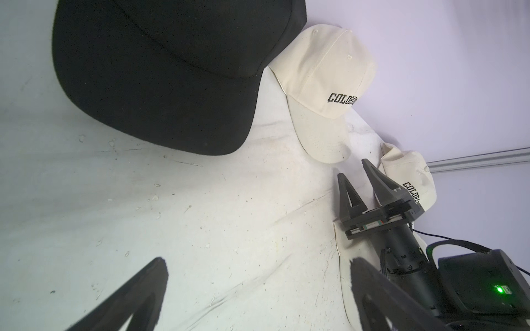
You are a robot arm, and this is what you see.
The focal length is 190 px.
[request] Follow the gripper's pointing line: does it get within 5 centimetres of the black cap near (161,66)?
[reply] No.
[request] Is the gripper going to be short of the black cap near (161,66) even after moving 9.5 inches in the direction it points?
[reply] No.
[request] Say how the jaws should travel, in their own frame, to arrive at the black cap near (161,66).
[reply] Left 8.6 centimetres; up 8.6 centimetres; forward 11.5 centimetres.
